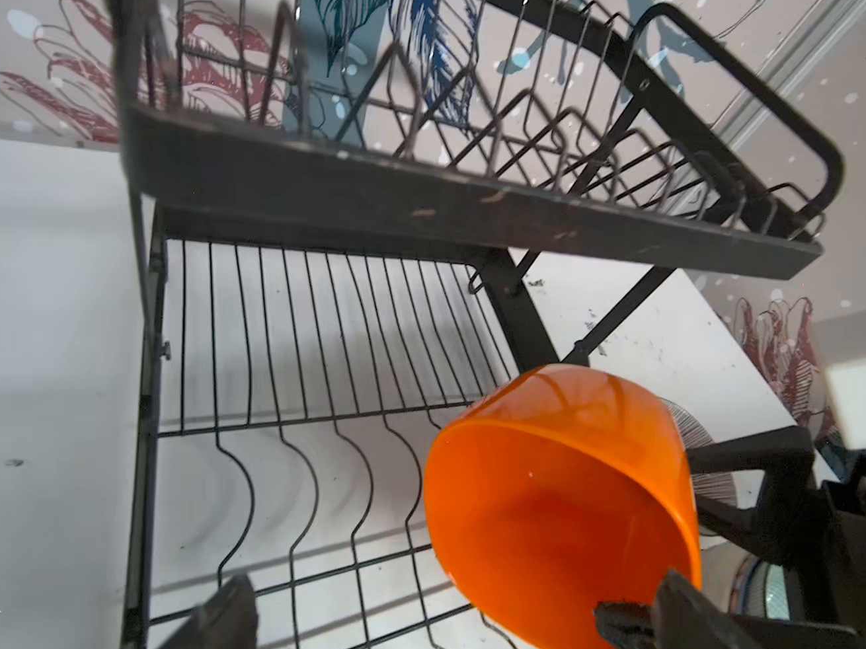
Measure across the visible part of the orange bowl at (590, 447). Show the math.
Real size ≈ 12.0 cm
Edges: (500, 623), (643, 388)
Size in the image = √((643 − 500)² + (623 − 388)²) = 275 px
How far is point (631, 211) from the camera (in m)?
0.135
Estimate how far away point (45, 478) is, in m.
0.241
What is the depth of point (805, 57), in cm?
62.0
